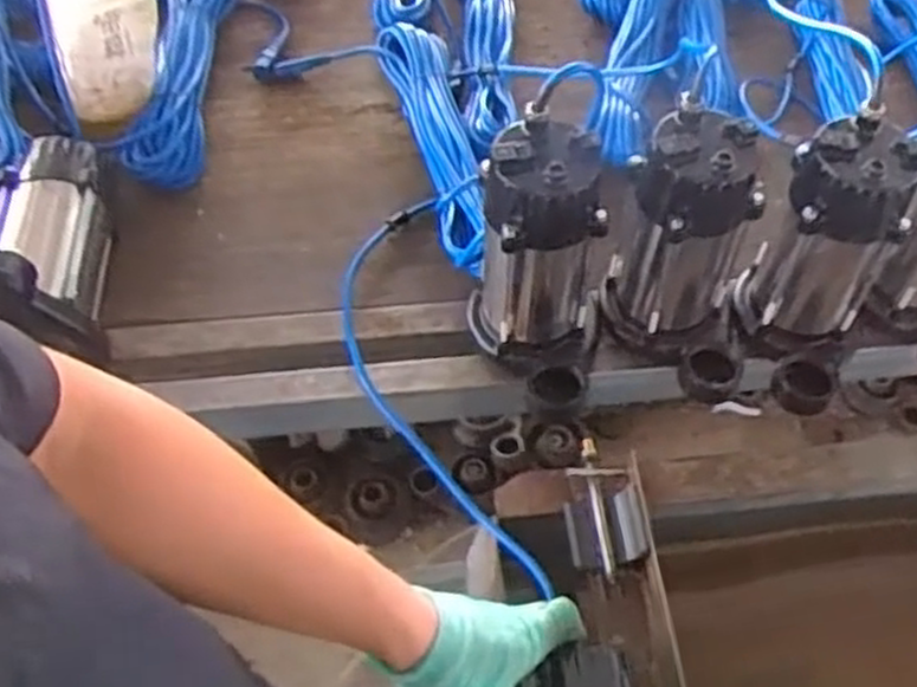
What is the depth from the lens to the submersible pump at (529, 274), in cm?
79.0
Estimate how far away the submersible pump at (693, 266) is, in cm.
80.2
